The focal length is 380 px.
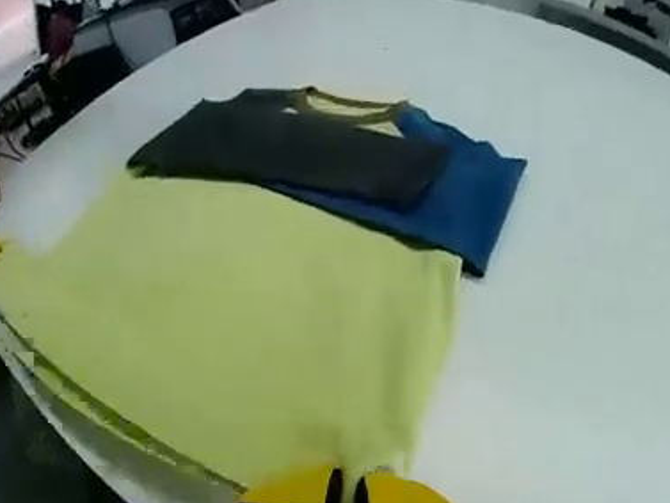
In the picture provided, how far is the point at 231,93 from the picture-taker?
45.6 centimetres

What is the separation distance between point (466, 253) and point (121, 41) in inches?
101.05

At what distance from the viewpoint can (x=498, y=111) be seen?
0.385 m

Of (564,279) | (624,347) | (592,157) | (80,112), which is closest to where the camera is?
(624,347)

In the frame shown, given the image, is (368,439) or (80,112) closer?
(368,439)

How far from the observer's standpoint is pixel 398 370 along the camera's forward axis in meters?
0.196

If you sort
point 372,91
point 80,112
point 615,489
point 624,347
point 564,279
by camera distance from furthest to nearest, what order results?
point 80,112
point 372,91
point 564,279
point 624,347
point 615,489

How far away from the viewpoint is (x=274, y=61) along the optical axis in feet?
1.708

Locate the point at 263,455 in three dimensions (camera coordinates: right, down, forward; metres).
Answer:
(-0.035, 0.099, 0.161)

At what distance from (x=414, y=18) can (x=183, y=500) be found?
0.840m

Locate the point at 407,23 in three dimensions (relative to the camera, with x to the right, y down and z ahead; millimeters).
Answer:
(139, -454, 633)

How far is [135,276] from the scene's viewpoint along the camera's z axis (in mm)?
253

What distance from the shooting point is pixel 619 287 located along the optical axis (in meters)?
0.224

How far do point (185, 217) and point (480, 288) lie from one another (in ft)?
0.764

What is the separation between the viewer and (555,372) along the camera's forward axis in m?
0.189

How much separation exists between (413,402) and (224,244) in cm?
17.2

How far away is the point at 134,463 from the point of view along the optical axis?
16.8 centimetres

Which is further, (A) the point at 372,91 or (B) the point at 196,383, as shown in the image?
(A) the point at 372,91

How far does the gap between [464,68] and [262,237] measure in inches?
15.72

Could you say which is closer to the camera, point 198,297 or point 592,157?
point 198,297

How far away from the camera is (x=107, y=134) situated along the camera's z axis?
0.441m

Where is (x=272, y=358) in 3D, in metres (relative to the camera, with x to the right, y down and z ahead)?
(-0.035, 0.059, 0.202)

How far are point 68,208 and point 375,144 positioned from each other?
0.332 m
